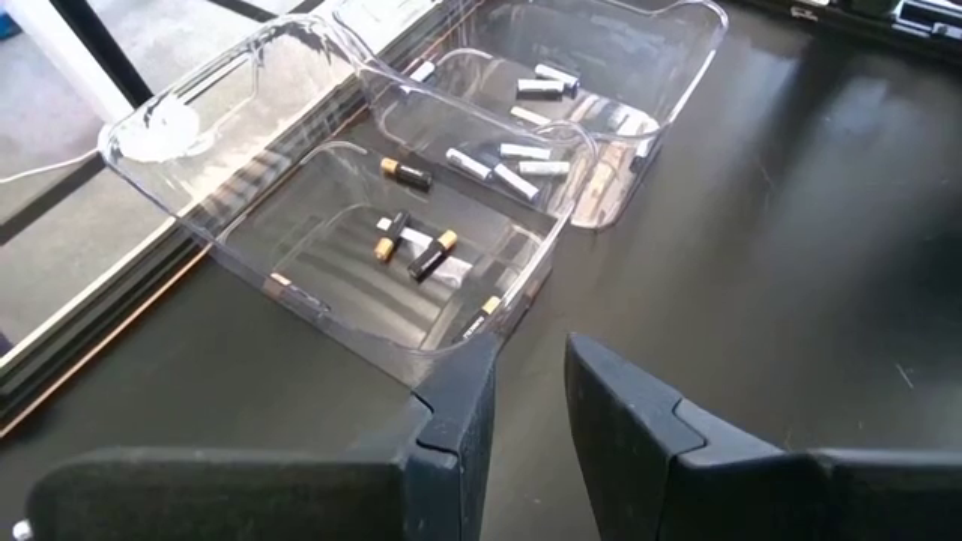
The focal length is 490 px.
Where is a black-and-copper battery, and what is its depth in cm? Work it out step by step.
Position in the image: (432, 256)
Endpoints: (412, 277), (453, 233)
Span in the image = sqrt((453 - 412)**2 + (277 - 233)**2) = 60 px
Actual span ~ 4.6 cm
Distance = focal length * actual span / span in the image = 490 * 4.6 / 60 = 37.6 cm
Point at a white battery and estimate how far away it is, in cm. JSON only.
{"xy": [526, 188], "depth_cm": 38.3}
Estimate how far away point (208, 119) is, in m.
0.325
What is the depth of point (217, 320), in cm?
33.9
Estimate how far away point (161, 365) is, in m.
0.322
